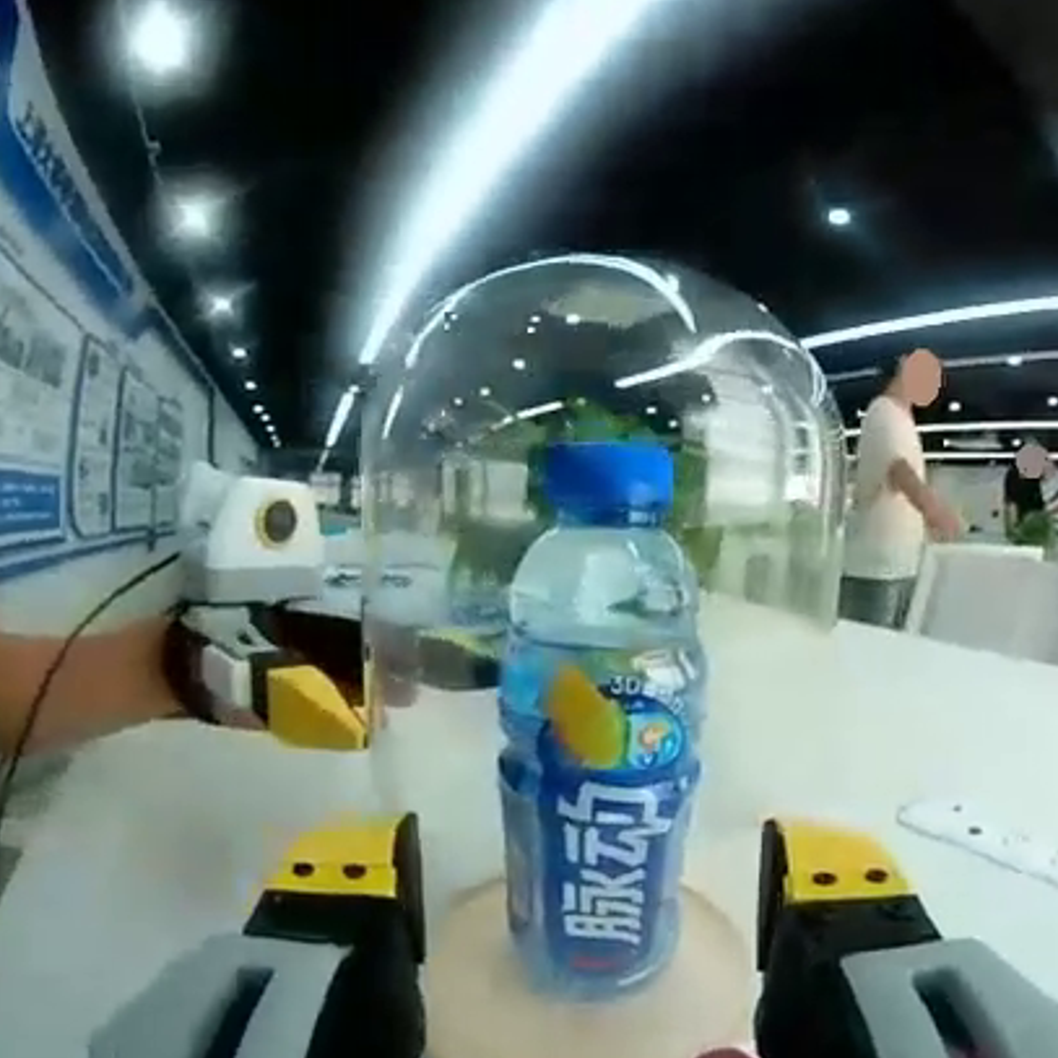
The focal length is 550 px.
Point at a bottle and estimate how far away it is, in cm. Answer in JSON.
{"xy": [601, 671], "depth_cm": 15.1}
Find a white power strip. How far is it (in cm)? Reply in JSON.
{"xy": [989, 840], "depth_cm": 26.2}
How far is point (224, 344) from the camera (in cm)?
390.5
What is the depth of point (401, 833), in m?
0.092
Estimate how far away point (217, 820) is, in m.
0.270
